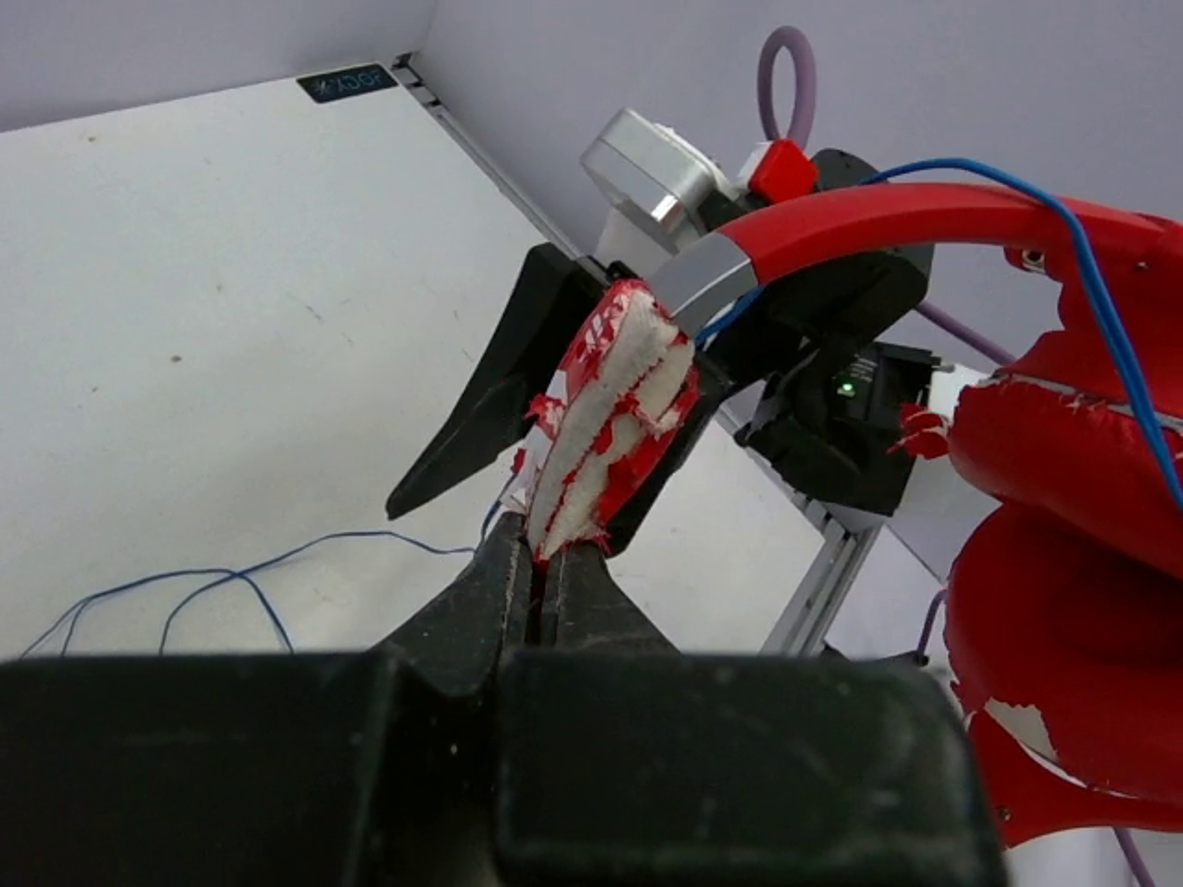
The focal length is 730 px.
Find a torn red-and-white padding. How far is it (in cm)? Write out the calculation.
Position in the image: (618, 398)
Edges: (527, 539), (668, 318)
Apparent size = sqrt((668 - 527)^2 + (539 - 318)^2) = 262 px
Real size ≈ 4.2 cm
Distance from the camera = focal length * real size / apparent size = 730 * 4.2 / 262 = 11.7 cm
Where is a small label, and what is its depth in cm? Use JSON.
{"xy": [366, 78], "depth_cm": 74.7}
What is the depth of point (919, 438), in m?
0.323
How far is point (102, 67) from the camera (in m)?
0.553
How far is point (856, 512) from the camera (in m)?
0.786
